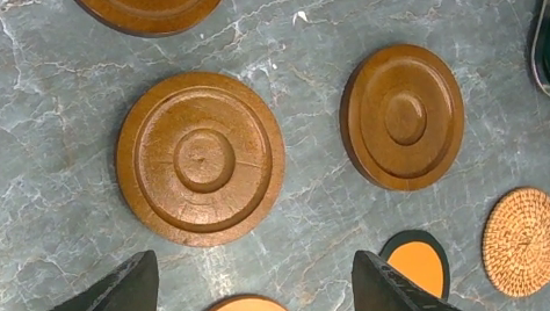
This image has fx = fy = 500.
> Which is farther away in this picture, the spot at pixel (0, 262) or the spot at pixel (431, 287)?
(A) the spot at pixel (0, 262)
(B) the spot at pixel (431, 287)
(B)
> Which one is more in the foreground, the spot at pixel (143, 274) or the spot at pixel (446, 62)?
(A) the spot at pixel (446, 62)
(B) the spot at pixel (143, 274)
(B)
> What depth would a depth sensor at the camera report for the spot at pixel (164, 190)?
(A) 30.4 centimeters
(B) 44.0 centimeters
(A)
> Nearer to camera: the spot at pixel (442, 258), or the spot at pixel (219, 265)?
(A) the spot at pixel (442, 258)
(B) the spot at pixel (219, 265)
(B)
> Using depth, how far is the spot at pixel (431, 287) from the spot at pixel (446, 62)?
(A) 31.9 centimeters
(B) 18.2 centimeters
(B)
